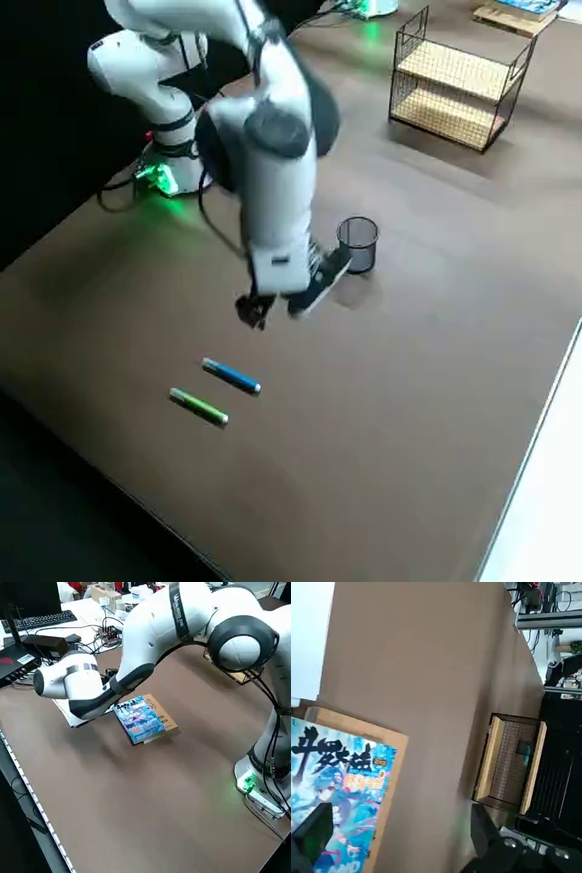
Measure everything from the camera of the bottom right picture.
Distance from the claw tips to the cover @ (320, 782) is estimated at 4.3 in.
